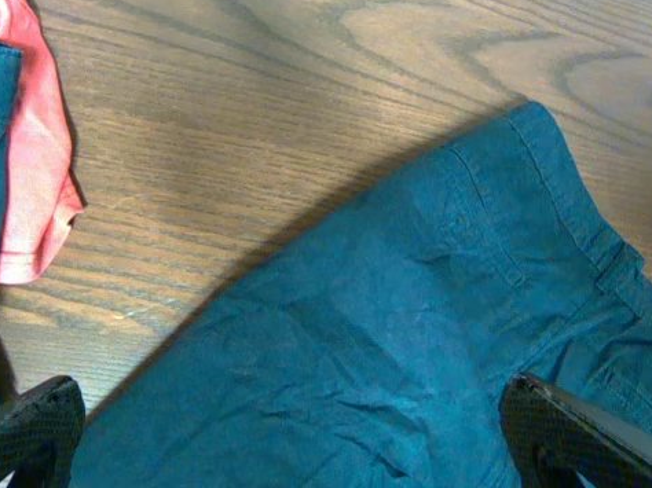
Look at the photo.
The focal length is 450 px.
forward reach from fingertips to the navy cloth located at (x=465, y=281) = 21.4 centimetres
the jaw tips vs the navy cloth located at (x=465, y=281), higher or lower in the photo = lower
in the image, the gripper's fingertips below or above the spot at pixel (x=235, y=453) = above
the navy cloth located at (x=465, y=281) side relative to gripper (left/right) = right
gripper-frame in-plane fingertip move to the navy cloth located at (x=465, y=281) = 12.8 centimetres right; 10.0 centimetres down
